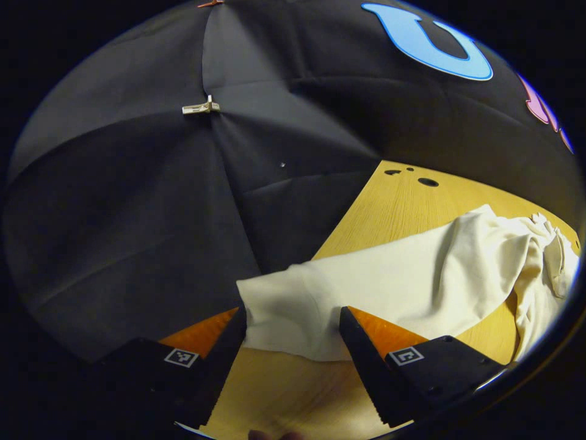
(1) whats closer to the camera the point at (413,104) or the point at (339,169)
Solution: the point at (413,104)
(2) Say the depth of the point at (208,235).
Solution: 49.3 cm
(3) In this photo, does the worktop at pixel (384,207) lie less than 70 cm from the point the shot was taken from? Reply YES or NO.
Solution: YES
